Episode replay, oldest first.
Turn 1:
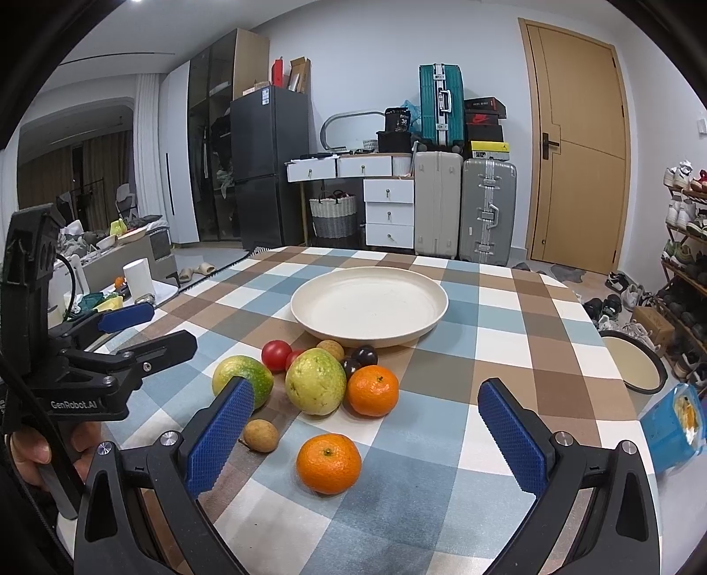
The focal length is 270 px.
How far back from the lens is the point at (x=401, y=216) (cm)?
187.9
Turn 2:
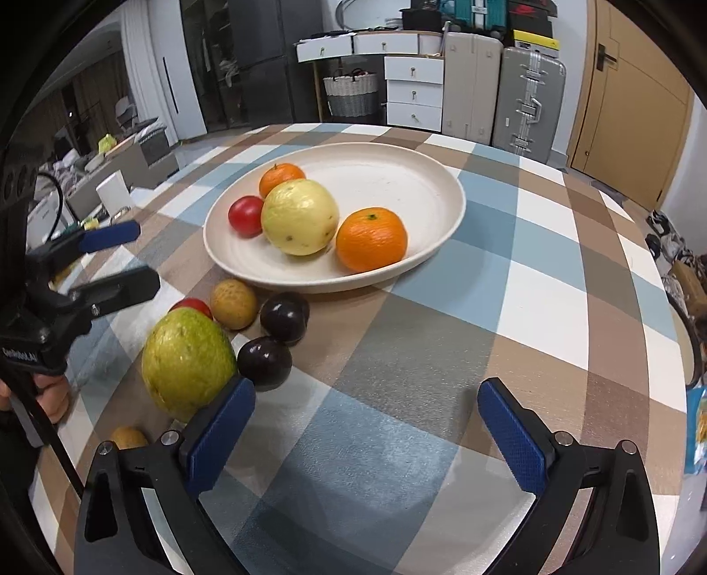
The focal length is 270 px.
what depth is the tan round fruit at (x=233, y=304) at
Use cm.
13.1
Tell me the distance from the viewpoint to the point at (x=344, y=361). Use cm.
13.4
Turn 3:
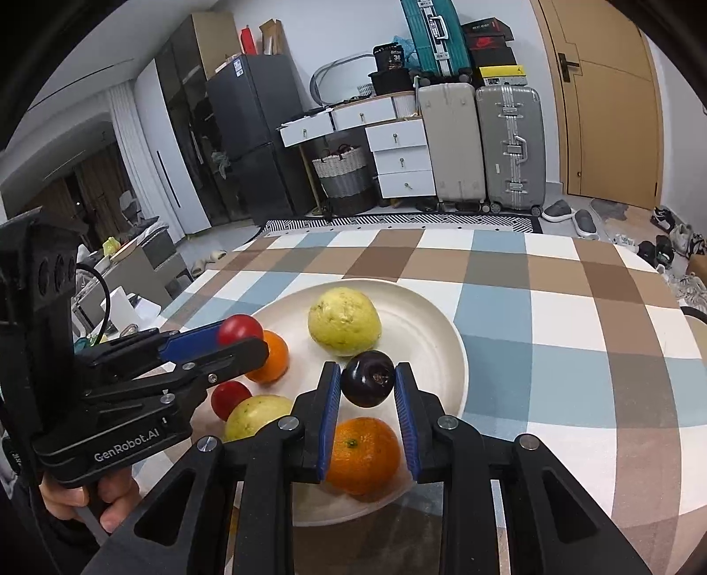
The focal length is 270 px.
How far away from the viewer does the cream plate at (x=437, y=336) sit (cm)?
18.4
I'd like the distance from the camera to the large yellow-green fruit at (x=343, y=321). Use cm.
17.6
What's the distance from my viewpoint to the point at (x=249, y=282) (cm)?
36.0
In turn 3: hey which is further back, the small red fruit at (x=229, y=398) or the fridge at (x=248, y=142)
fridge
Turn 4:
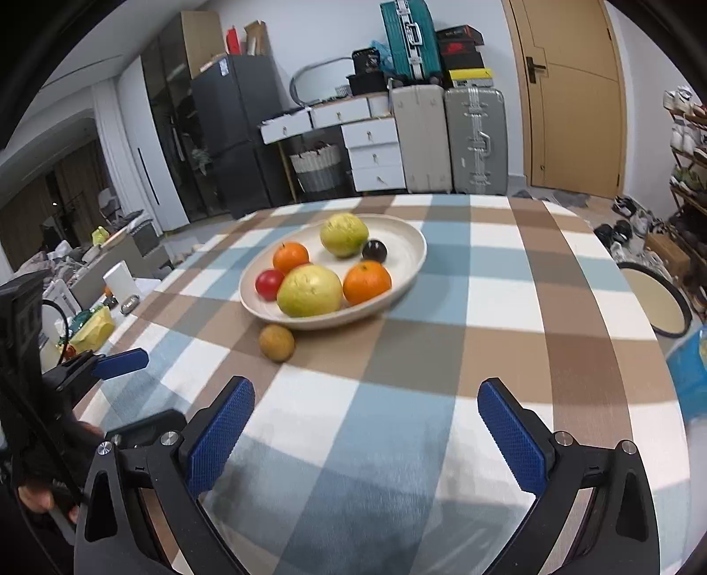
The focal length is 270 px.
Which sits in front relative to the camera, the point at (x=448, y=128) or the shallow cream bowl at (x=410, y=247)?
shallow cream bowl at (x=410, y=247)
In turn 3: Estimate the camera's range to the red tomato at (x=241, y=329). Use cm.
15.3
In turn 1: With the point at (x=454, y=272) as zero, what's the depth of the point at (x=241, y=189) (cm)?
180.6
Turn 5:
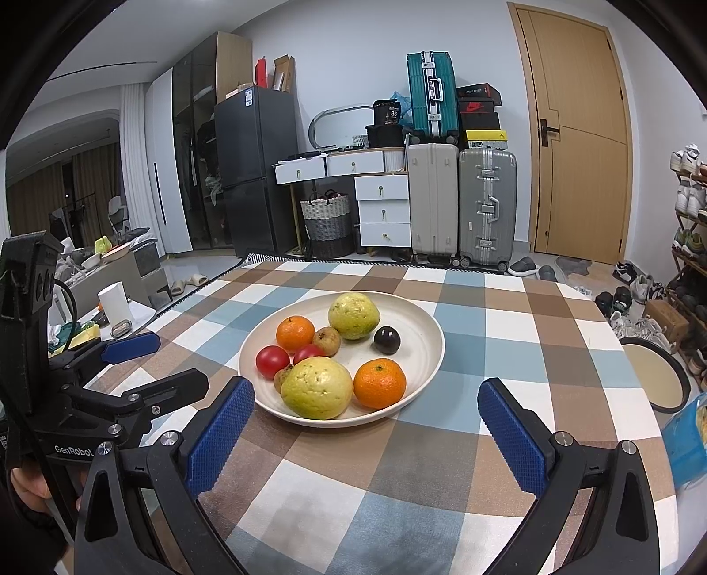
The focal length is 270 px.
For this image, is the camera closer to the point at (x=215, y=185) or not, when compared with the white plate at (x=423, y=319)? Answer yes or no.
no
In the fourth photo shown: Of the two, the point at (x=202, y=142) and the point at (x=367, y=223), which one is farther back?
point at (x=202, y=142)
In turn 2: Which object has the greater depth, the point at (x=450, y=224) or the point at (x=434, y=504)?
point at (x=450, y=224)
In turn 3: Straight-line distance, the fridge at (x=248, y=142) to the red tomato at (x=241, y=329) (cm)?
240.0
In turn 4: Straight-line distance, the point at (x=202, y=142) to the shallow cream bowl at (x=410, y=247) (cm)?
299.4
